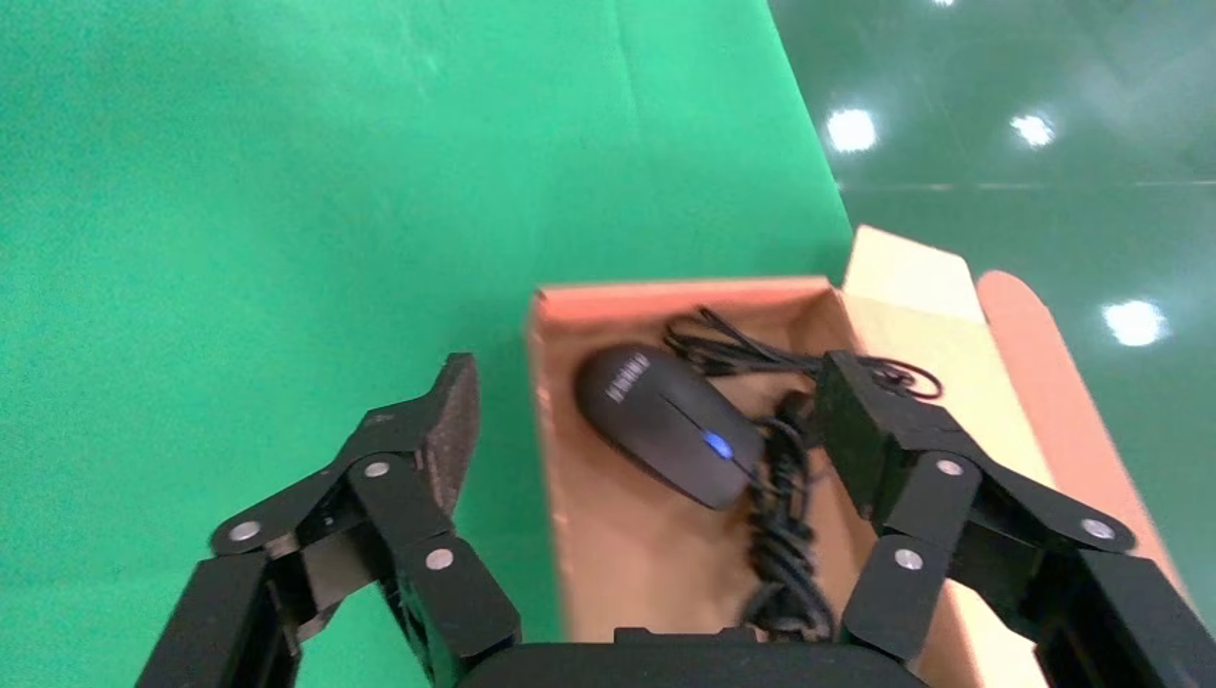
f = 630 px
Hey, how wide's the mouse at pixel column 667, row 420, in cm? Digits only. 6
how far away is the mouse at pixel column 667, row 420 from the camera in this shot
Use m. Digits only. 0.32
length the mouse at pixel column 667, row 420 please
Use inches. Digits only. 4
